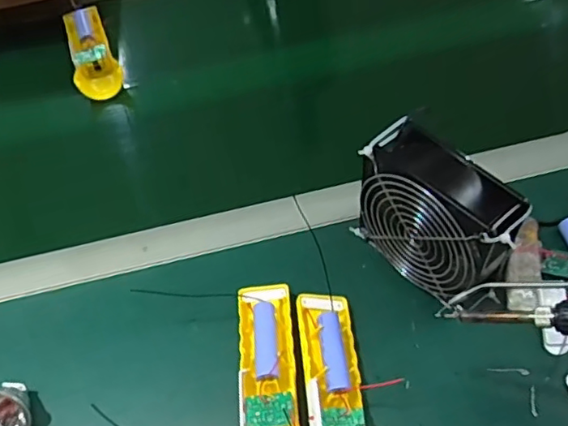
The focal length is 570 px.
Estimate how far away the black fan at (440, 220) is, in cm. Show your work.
Edge pixels: (358, 151), (509, 258)
Physical span ≈ 14.6 cm
Span in pixels = √((509 - 358)² + (258 - 151)²) = 185 px
Distance from the camera = focal length × physical span / span in pixels = 570 × 14.6 / 185 = 45.0 cm
